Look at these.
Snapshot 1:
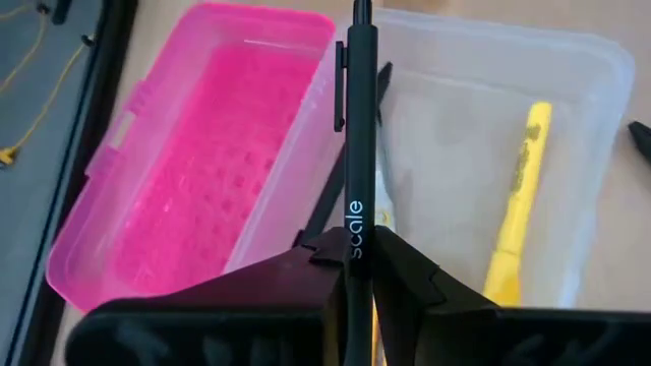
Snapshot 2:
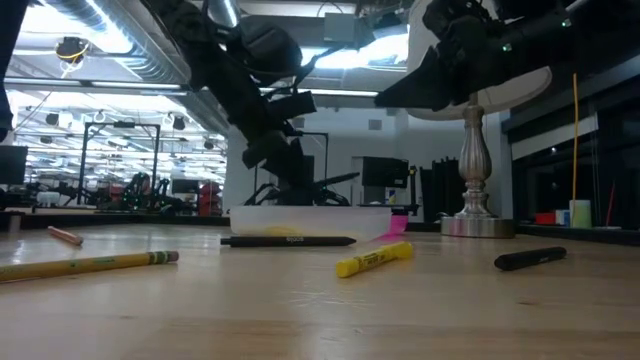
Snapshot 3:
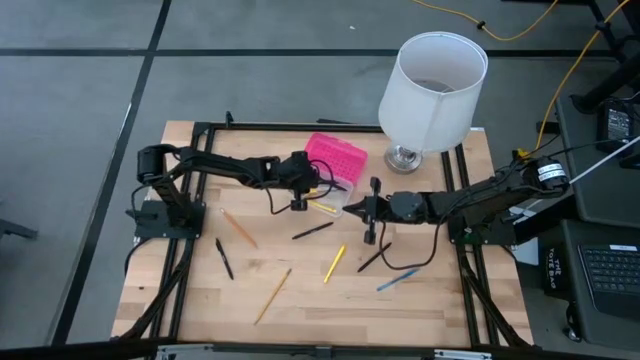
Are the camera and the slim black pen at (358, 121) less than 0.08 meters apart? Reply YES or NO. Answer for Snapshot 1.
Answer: NO
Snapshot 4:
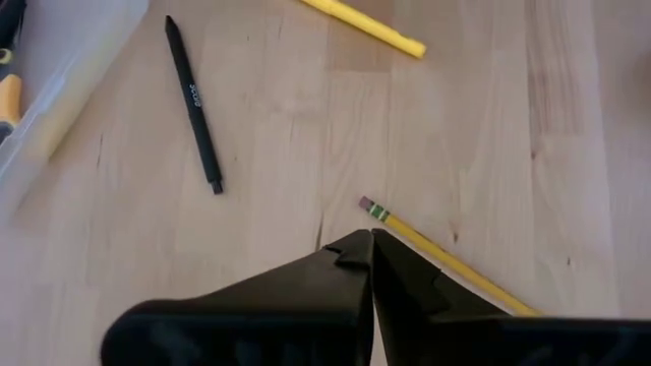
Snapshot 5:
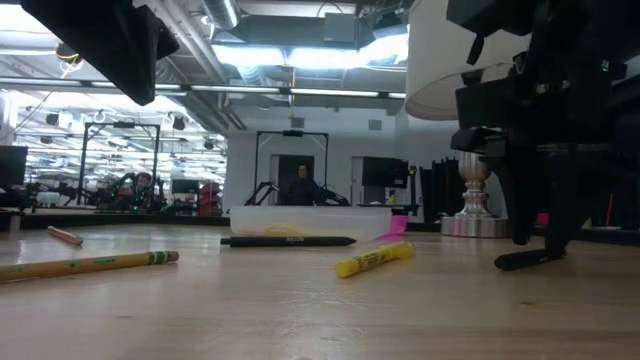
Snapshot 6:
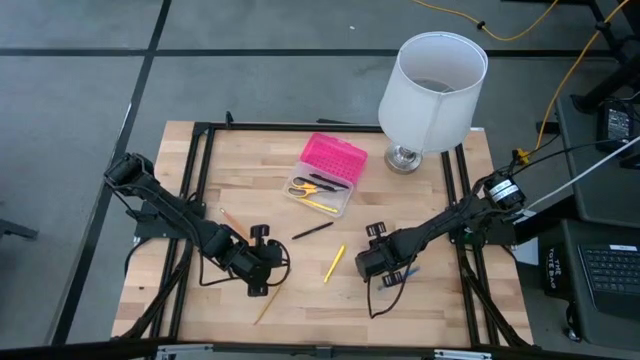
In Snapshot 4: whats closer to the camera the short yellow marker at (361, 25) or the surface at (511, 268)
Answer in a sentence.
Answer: It's the surface at (511, 268).
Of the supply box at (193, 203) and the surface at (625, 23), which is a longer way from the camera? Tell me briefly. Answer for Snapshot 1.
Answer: Looks like the supply box at (193, 203).
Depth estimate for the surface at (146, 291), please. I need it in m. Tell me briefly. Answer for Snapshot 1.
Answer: Depth: 0.217 meters.
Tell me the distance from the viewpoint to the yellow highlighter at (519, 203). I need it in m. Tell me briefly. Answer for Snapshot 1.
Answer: Around 0.146 meters.
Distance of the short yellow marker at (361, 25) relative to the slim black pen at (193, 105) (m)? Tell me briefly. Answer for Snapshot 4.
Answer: approx 0.134 meters
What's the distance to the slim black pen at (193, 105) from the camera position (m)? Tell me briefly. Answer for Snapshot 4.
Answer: Maybe 0.235 meters.
